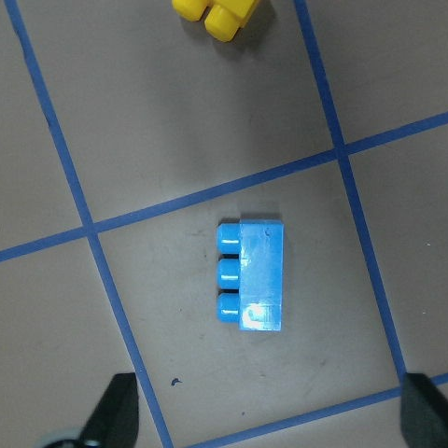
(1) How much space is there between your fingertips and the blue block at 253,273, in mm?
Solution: 212
